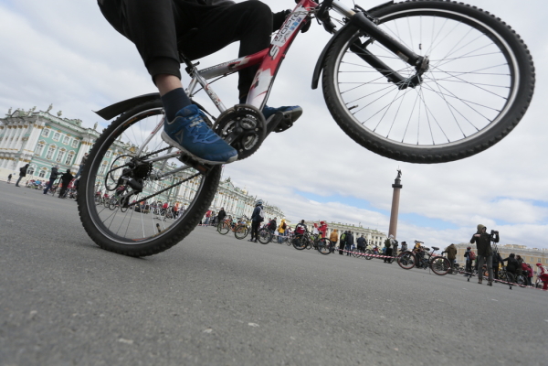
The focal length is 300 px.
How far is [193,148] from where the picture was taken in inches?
51.8

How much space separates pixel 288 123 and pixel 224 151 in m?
0.62

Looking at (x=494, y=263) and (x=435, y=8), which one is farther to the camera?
(x=494, y=263)

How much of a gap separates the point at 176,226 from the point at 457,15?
1.93 metres

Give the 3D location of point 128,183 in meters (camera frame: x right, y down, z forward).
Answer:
(-0.90, 0.00, 1.87)

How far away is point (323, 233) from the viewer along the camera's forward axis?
16.1 m

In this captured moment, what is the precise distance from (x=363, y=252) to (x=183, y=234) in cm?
1857

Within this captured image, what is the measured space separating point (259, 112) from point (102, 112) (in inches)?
50.2

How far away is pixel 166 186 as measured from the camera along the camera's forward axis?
1.92 meters

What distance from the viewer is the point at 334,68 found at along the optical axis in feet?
5.78

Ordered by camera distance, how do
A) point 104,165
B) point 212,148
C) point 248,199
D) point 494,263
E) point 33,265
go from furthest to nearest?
point 248,199 → point 494,263 → point 104,165 → point 212,148 → point 33,265

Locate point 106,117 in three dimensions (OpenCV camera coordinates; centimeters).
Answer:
(-118, -46, 212)

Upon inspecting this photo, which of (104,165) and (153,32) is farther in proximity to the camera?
(104,165)

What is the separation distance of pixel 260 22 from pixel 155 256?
1.54 m

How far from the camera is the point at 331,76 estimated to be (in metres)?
1.75

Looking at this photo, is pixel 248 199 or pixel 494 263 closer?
pixel 494 263

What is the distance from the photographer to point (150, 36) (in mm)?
1341

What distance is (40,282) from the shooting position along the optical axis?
0.81 m

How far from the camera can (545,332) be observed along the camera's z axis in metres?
1.46

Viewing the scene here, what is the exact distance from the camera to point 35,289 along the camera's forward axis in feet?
2.43

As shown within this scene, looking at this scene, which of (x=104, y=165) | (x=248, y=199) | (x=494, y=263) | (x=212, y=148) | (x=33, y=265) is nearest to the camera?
(x=33, y=265)

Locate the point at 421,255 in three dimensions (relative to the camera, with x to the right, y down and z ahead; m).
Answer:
(6.55, 3.22, 13.36)

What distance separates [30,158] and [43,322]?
69.1 m
